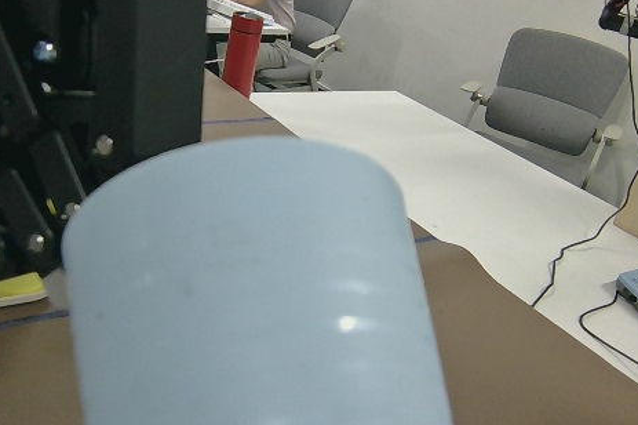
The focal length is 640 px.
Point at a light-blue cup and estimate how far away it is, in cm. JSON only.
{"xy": [258, 363], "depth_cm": 11.0}
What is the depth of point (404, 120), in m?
1.582
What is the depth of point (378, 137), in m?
1.437
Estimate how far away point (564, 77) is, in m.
2.497
